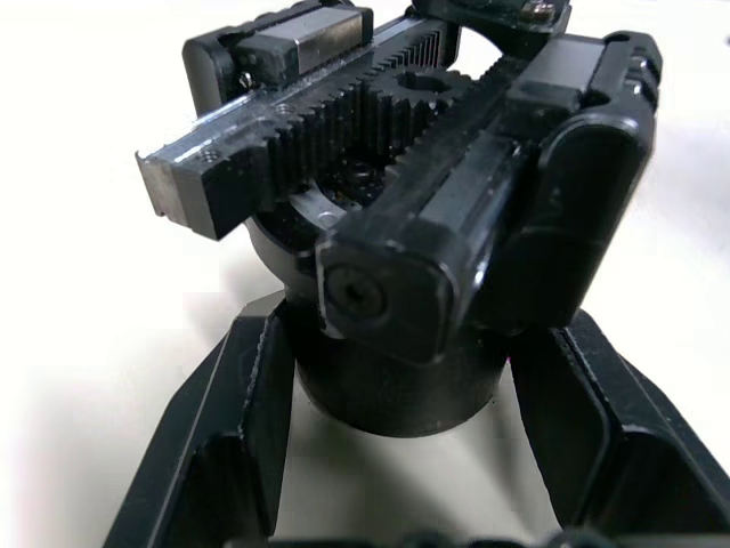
### please estimate depth for the spot at (x=89, y=411)
Report lengths in millimetres. Format: JSON
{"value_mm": 97}

### What's the distance to the spot at (x=307, y=125) from the camera position (millimetres)? Format: JSON
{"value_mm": 60}

### How far is the spot at (x=54, y=502) from where the picture was taken (millimetres)? Format: JSON
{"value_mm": 84}

### Judge whether the spot at (x=432, y=105) lies more than 30 millimetres away from the camera. Format: JSON
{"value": true}

### Let me know the depth of the spot at (x=356, y=405). Report lengths in millimetres. Format: JSON
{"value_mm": 80}

